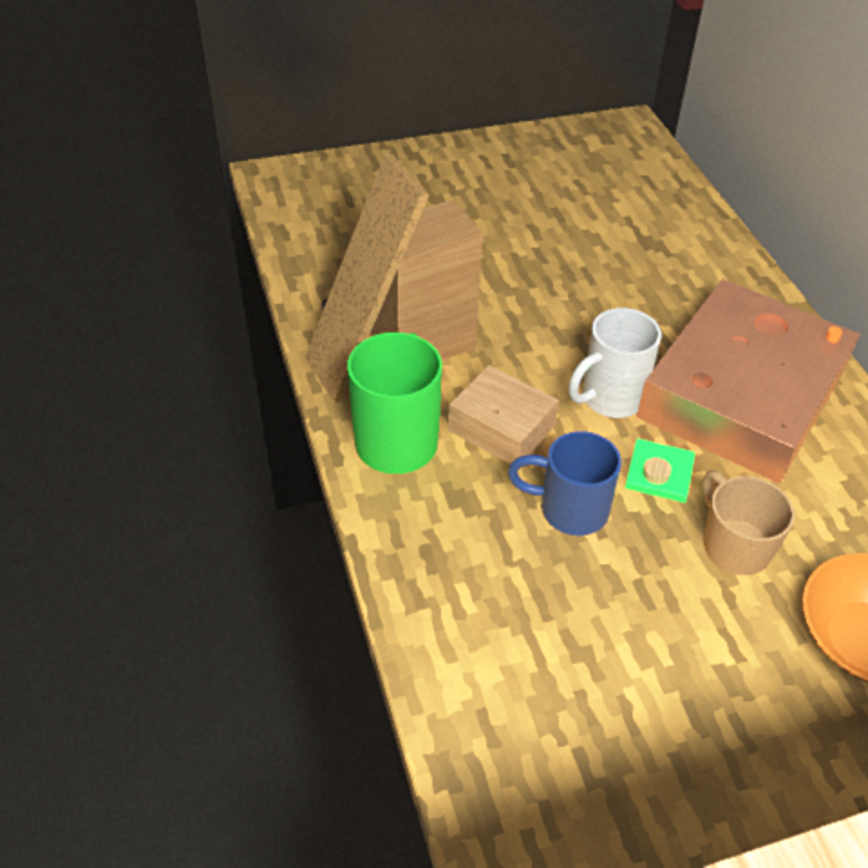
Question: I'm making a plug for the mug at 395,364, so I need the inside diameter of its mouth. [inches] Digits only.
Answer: 3.4

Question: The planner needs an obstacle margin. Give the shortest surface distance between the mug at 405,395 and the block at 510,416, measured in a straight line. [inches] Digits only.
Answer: 0.5

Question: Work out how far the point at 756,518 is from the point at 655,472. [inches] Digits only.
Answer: 4.3

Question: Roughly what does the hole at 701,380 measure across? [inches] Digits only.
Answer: 0.9

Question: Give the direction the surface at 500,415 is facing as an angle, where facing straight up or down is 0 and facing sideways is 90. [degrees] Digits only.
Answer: 1

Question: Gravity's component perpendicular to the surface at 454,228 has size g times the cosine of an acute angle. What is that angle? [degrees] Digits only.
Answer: 0

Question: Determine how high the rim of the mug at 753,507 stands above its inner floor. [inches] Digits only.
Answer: 2.3

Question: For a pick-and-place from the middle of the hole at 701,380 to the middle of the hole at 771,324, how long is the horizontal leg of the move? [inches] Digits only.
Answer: 5.1

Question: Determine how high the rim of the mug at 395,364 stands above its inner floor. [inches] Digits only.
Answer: 4.4

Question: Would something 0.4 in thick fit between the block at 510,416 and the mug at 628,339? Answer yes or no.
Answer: yes

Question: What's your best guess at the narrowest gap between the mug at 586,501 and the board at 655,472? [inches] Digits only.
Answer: 1.0

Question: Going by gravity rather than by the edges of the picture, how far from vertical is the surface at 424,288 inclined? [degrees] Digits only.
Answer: 0

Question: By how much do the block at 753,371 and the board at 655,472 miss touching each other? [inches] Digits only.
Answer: 0.7

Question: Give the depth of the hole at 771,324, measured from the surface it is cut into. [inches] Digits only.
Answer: 0.4

